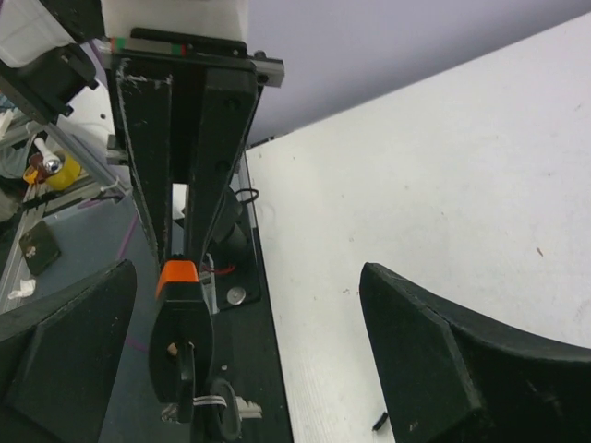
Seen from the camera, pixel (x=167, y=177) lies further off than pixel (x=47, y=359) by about 9.9 centimetres.
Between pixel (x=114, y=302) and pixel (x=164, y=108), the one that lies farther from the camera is pixel (x=164, y=108).
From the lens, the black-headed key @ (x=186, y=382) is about 13.7 centimetres away.
